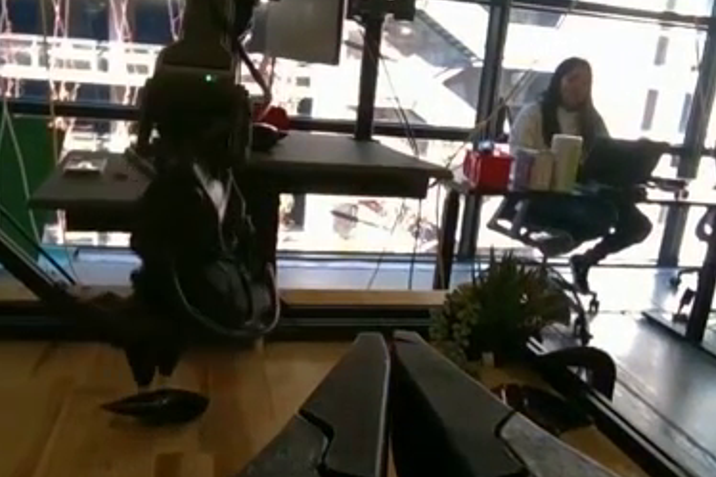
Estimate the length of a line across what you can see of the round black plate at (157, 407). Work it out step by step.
True size: about 9.0 cm
Edge pixels: (104, 407), (205, 407)
Size in pixels = 205 - 104 = 101 px
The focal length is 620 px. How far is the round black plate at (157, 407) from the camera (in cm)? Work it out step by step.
Depth = focal length * true size / size in pixels = 620 * 9.0 / 101 = 55.2 cm
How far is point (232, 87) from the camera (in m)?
0.47
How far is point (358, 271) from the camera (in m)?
3.41
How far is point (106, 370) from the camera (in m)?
0.63
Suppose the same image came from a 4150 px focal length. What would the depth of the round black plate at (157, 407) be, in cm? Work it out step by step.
Depth = focal length * true size / size in pixels = 4150 * 9.0 / 101 = 369.8 cm
